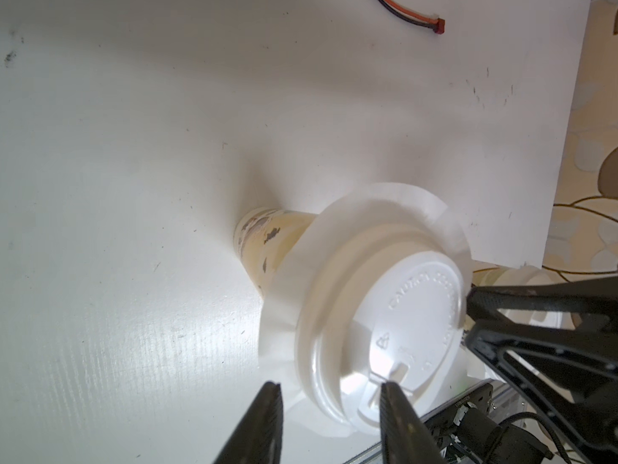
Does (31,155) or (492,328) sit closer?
(492,328)

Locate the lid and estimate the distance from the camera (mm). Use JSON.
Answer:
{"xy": [409, 325], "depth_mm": 116}

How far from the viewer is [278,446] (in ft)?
0.290

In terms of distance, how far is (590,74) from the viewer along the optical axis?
0.539m

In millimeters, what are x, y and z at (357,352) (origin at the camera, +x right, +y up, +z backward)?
(19, -42, -104)

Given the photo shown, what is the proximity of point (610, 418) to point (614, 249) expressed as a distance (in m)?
0.626

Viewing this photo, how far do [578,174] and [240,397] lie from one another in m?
0.761

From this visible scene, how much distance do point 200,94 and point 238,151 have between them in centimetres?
4.8

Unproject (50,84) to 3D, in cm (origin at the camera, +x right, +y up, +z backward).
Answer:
(-16.3, 8.8, -19.7)

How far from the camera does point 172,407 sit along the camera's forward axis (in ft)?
0.879

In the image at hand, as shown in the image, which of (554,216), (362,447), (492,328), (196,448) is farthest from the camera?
(554,216)

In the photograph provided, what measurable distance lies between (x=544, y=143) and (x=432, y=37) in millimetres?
344

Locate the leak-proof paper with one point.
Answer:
(278,317)

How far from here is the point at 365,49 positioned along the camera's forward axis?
0.294m

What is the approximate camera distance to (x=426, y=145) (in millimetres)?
356

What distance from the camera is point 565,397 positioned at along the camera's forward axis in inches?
5.33

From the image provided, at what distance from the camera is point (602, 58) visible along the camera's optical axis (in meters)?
0.524

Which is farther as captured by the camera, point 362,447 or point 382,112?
point 362,447

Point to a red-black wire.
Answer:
(405,14)

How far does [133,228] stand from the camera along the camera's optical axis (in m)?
0.230
